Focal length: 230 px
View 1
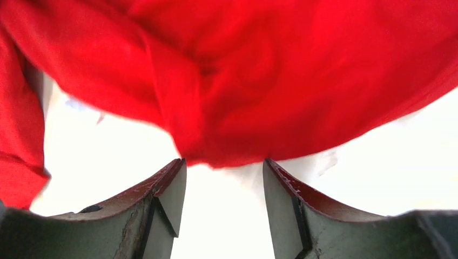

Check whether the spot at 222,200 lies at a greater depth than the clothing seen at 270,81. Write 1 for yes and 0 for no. 1
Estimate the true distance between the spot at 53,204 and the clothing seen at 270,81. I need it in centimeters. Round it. approx. 26 centimeters
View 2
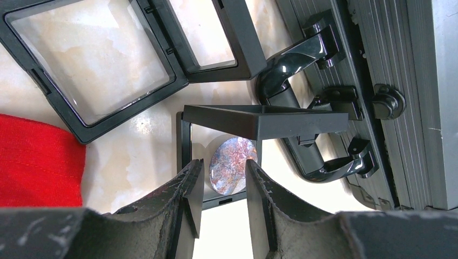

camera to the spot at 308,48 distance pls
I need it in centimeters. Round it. approx. 16 centimeters
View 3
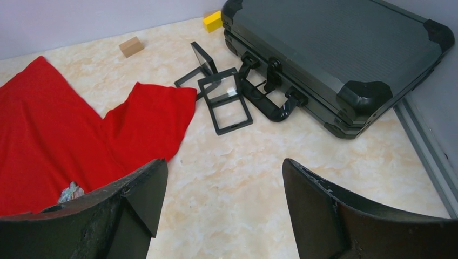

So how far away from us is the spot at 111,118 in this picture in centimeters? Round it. approx. 47 centimeters
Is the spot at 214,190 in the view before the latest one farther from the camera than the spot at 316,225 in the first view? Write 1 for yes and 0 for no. 1
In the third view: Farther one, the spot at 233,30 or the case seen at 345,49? the spot at 233,30
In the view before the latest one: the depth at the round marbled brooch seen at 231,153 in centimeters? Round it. approx. 17 centimeters
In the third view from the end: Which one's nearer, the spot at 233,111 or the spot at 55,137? the spot at 233,111
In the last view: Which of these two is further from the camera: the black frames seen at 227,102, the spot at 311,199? the black frames seen at 227,102
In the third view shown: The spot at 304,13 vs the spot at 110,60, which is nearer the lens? the spot at 304,13
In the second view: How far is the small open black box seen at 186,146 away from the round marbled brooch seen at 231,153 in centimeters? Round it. approx. 3 centimeters
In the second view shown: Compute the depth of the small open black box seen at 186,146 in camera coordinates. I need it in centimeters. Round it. approx. 15 centimeters
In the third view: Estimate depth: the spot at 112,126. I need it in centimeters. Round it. approx. 46 centimeters
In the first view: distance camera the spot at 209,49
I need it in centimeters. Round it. approx. 16 centimeters
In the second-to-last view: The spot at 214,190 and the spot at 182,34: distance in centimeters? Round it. approx. 10 centimeters
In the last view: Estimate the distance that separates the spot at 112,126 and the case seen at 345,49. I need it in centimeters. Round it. approx. 44 centimeters
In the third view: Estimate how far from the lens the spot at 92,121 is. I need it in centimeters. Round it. approx. 49 centimeters
